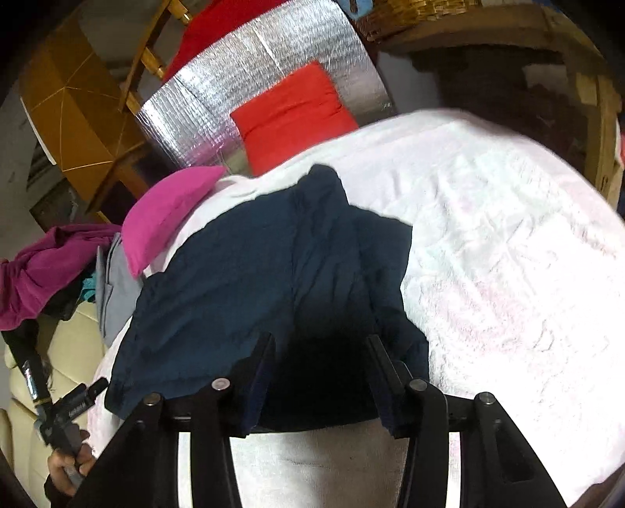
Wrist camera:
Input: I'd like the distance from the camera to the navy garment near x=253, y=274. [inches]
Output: ~9.3 in
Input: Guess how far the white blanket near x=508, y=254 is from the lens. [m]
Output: ~0.171 m
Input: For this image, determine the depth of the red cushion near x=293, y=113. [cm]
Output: ~68.2 cm
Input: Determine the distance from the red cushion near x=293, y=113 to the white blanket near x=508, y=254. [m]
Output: ~0.778 m
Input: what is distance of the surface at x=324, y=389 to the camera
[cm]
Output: ~14.0 cm
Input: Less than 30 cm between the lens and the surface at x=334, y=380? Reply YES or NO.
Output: YES
